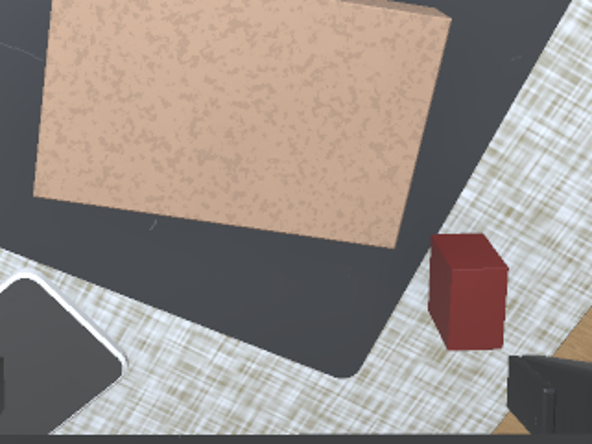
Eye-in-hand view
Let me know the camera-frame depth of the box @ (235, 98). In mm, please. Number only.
342
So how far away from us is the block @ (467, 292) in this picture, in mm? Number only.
379
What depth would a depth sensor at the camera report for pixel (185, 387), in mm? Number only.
431
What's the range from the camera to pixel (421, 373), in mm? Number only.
440
